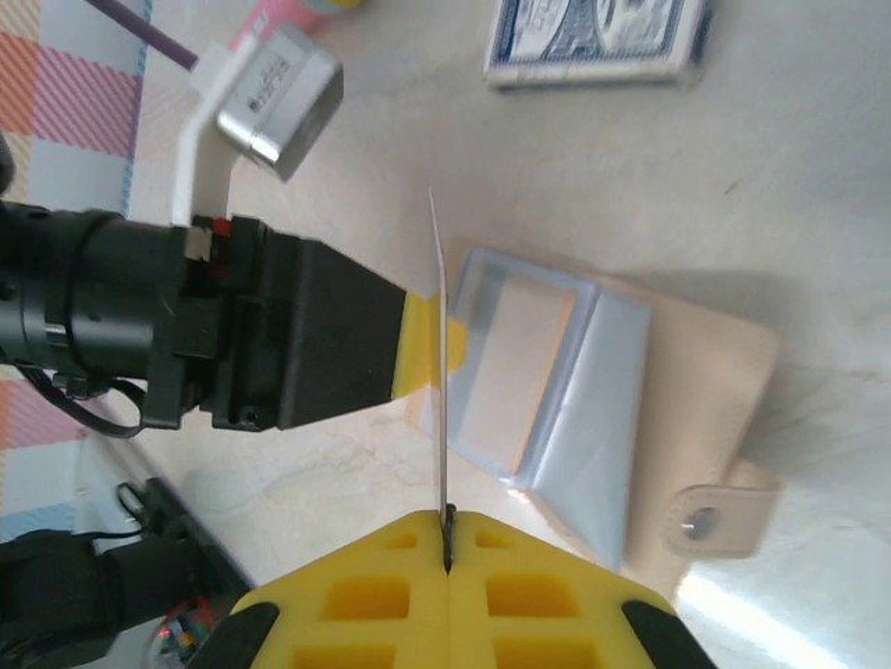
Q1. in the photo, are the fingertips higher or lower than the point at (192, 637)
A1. In the photo, the fingertips appear higher than the point at (192, 637).

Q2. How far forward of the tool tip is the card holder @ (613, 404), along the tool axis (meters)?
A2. The axial distance from the jaws to the card holder @ (613, 404) is 0.113 meters.

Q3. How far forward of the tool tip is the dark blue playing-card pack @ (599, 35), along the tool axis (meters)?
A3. The axial distance from the jaws to the dark blue playing-card pack @ (599, 35) is 0.168 meters.

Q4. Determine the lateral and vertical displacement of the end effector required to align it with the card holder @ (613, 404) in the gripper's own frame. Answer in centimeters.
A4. To line the gripper up with the card holder @ (613, 404) in its own frame, it should move 6.6 centimeters right and 4.6 centimeters down.

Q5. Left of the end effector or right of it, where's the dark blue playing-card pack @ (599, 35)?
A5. In this image, the dark blue playing-card pack @ (599, 35) sits on the gripper's right.

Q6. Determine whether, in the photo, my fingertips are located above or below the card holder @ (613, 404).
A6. In the photo, the fingertips are below the card holder @ (613, 404).

